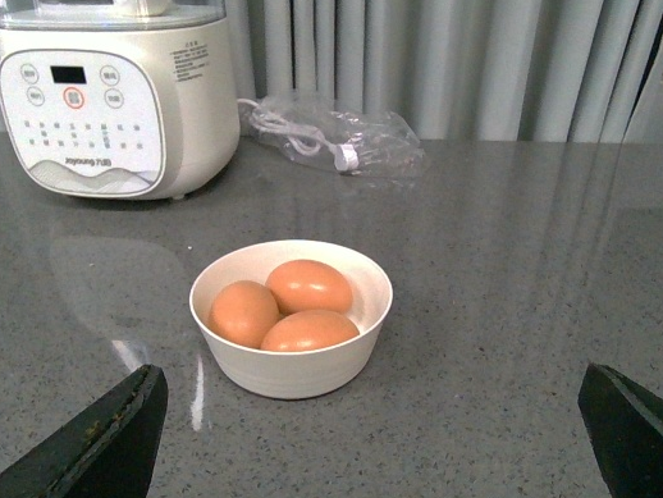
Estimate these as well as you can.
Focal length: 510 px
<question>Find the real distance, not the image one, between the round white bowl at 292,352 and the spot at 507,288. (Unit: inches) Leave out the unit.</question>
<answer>8.2</answer>
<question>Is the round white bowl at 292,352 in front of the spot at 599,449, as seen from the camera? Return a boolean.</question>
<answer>False</answer>
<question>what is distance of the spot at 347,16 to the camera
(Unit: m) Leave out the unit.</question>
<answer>0.653</answer>
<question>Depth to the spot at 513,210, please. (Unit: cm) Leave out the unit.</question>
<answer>52.0</answer>
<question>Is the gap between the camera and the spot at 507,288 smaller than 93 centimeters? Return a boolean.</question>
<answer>True</answer>
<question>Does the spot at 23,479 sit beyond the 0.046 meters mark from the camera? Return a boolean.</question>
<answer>True</answer>
